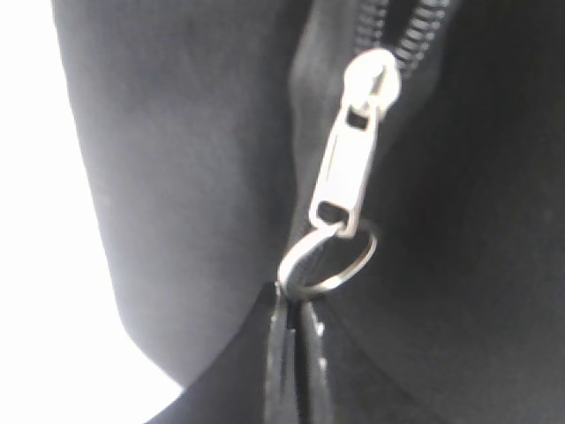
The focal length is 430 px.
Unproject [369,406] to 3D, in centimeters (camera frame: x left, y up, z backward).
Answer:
(-1.3, -3.1, -6.6)

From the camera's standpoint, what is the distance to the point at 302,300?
0.341ft

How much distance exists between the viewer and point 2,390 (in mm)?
168

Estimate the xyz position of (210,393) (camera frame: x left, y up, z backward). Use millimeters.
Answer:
(12, -31, -69)

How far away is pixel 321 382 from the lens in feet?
0.240

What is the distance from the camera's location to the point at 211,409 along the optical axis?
6.4 centimetres

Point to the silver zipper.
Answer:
(353, 159)

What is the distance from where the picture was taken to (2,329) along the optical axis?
0.184m

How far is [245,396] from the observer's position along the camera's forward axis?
6.8cm

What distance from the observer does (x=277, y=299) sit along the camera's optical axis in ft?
0.342

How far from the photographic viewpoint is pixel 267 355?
0.268ft

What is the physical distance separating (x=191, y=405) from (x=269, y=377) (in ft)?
0.050
